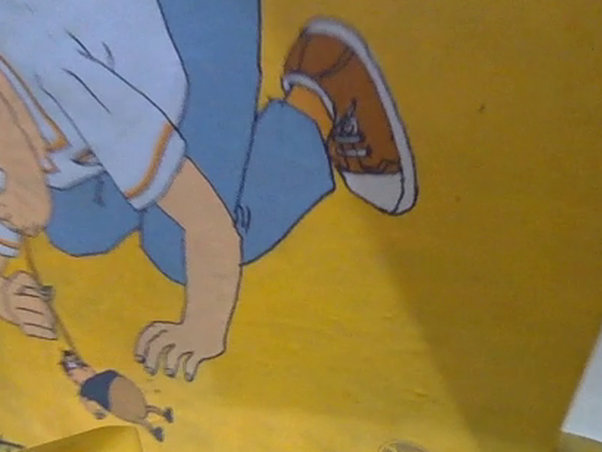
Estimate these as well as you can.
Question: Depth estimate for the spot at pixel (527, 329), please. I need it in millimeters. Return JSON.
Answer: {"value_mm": 75}

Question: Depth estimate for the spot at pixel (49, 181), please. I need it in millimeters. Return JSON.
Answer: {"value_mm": 90}

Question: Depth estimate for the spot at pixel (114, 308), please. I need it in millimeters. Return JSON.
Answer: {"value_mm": 96}

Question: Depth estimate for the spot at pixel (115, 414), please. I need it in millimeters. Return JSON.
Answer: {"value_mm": 106}

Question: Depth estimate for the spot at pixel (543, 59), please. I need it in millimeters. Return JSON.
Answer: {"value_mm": 62}

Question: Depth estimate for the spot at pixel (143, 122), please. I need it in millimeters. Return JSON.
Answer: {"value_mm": 80}

